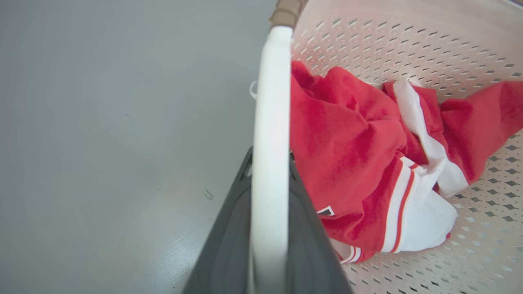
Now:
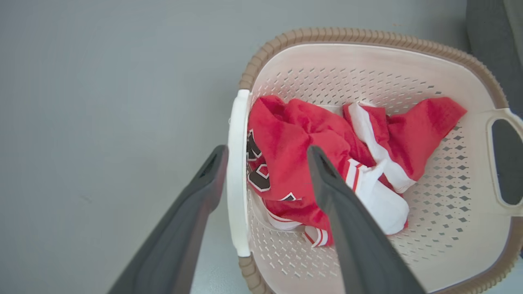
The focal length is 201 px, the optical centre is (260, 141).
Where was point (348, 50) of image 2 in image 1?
out of view
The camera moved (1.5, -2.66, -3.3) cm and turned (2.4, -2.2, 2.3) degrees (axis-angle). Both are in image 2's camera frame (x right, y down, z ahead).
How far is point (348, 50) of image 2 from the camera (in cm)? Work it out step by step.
Same point in image 1: out of view, so can't triangulate
Depth: about 17.9 cm
